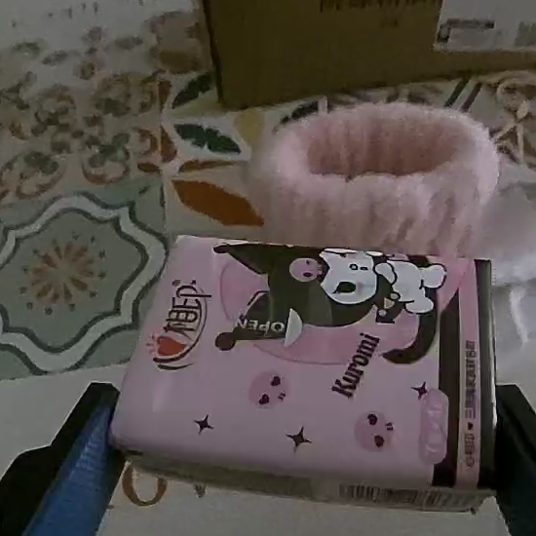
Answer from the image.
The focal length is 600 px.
Prompt: With respect to the fluffy pink headband, where is the pink tissue pack in depth from the camera: farther or closer? Return JSON.
Response: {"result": "closer"}

Prompt: Does the pink tissue pack have a width smaller than 1 in? Return JSON.
Response: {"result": false}

Prompt: Is the fluffy pink headband down or up from the pink tissue pack, going by the image? Return JSON.
Response: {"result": "up"}

